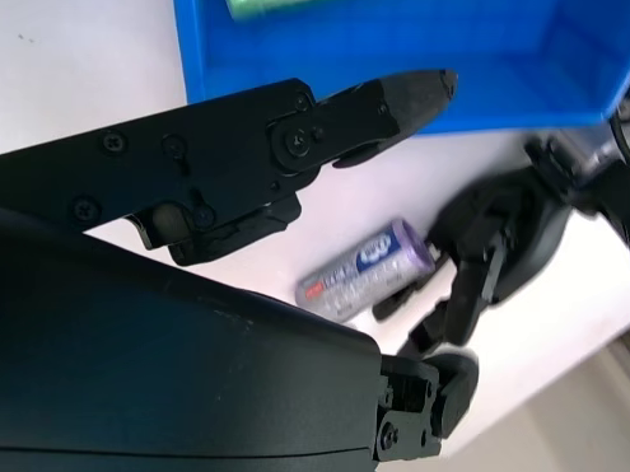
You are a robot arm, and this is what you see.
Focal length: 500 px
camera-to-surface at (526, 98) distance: 0.269m.
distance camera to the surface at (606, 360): 1.423m.
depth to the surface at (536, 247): 0.346m.
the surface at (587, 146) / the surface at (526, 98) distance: 0.074m.
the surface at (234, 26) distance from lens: 0.258m.
